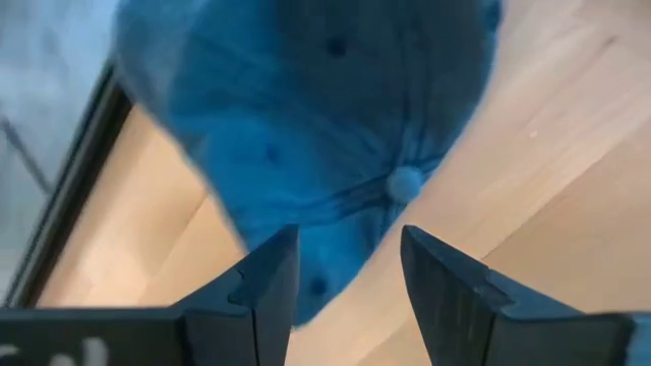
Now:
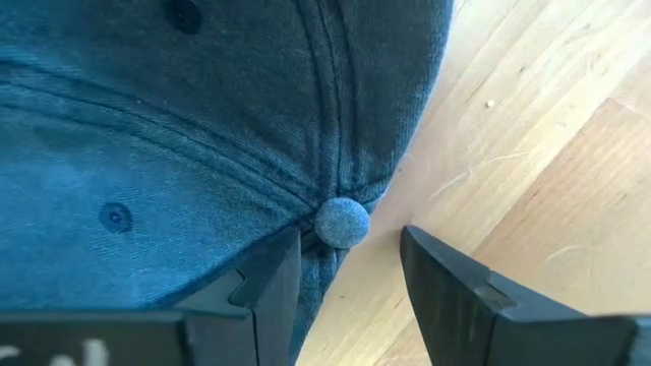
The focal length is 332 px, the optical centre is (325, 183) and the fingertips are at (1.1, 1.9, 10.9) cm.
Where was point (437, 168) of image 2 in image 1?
[484, 174]
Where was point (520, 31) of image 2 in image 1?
[557, 90]
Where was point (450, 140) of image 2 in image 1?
[497, 158]
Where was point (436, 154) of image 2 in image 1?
[486, 165]
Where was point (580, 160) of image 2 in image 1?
[596, 181]
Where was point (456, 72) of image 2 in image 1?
[510, 111]
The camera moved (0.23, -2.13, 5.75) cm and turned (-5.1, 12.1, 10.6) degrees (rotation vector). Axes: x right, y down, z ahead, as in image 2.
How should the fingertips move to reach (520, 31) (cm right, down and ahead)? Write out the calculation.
Same point in image 1: (557, 90)
Lens distortion: small
Without the rotation = (557, 90) rotated by (5.1, -12.1, -10.6) degrees = (450, 37)
Shift in x = 450 - 520 = -70 px
Pixels from centre = 450 - 325 = 125 px
Depth = (focal length · move right - pixels from centre · move ahead) / shift = (332 · 0.23 - 125 · 5.75) / (-70) = (76.36 - 718.75) / (-70) = -642.39 / (-70) = 9.2 cm
Right of the camera = (x - centre x) · depth / focal length = (520 - 325) · 9.2 / 332 = 5.4 cm
Down from the camera = (y - centre y) · depth / focal length = (31 - 183) · 9.2 / 332 = -4.2 cm
From the fingertips = (right, down, depth) - fingertips = (5.4, -4.2, 9.2) - (1.1, 1.9, 10.9) = (4.3, -6.1, -1.7) cm
If I closed now, would that point be between the fingertips? no
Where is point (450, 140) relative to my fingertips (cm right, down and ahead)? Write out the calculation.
Same point in image 1: (497, 158)
Lens distortion: small
Without the rotation = (497, 158) rotated by (5.1, -12.1, -10.6) degrees = (408, 108)
Shift in x = 408 - 450 = -42 px
Pixels from centre = 408 - 325 = 83 px
Depth = (focal length · move right - pixels from centre · move ahead) / shift = (332 · 0.23 - 83 · 5.75) / (-42) = (76.36 - 477.25) / (-42) = -400.89 / (-42) = 9.5 cm
Right of the camera = (x - centre x) · depth / focal length = (450 - 325) · 9.5 / 332 = 3.6 cm
Down from the camera = (y - centre y) · depth / focal length = (140 - 183) · 9.5 / 332 = -1.2 cm
From the fingertips = (right, down, depth) - fingertips = (3.6, -1.2, 9.5) - (1.1, 1.9, 10.9) = (2.5, -3.1, -1.4) cm
If I closed now, would that point be between the fingertips? no
